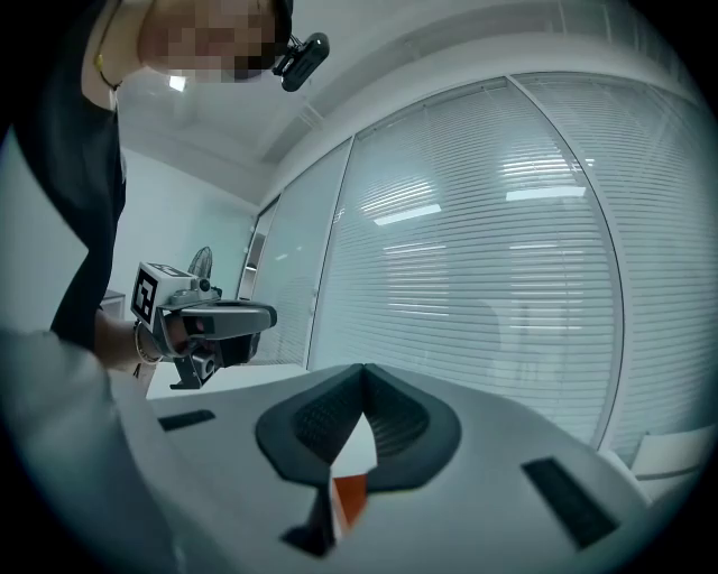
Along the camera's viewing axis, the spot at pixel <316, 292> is 814 millimetres out.
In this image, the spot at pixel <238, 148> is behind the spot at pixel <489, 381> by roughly 1540 millimetres.
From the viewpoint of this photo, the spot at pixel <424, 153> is 629 millimetres away.
